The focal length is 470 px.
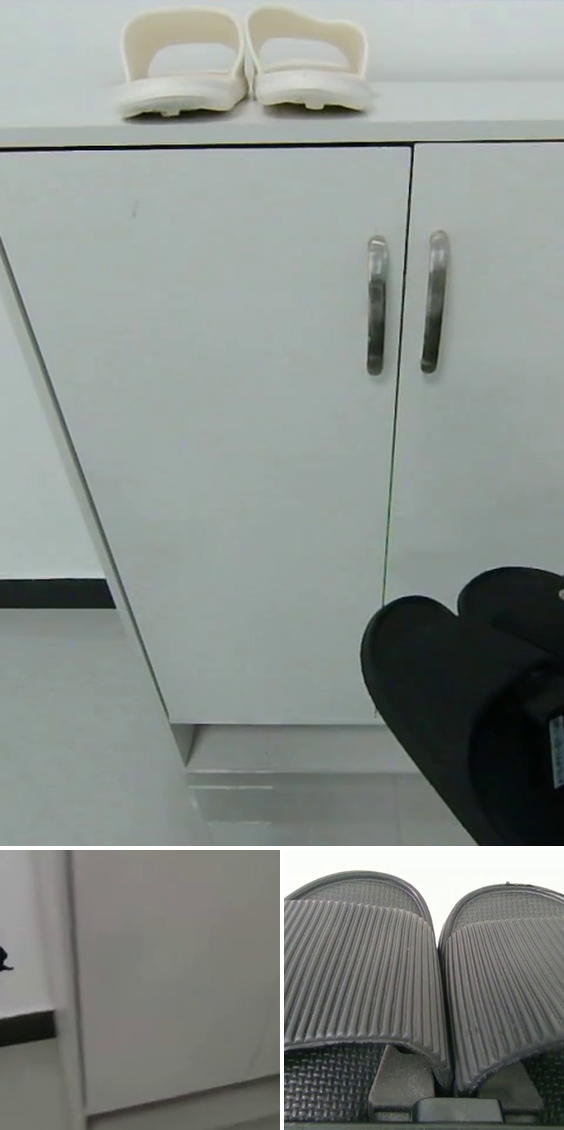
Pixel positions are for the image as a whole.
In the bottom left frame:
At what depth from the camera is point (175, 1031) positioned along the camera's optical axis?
592mm

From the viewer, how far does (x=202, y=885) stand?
17.66 inches

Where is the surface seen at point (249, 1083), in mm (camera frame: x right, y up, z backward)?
(193, -167, -846)

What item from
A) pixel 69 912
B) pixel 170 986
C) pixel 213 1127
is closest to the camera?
pixel 69 912

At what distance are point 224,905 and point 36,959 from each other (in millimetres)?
421

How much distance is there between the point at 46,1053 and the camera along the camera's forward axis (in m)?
0.89

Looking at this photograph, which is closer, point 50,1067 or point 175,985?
point 175,985

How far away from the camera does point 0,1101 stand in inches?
32.14

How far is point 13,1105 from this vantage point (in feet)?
2.68

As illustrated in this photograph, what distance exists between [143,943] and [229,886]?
10.3 centimetres

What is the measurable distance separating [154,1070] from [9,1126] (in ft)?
1.01

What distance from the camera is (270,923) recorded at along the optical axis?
1.680 feet

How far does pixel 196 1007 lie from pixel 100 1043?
123 mm

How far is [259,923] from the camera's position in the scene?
19.95 inches

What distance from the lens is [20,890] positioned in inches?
27.88

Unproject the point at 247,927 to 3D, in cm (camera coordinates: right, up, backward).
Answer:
(11.6, 6.8, -50.6)

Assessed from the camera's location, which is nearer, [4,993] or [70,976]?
[70,976]
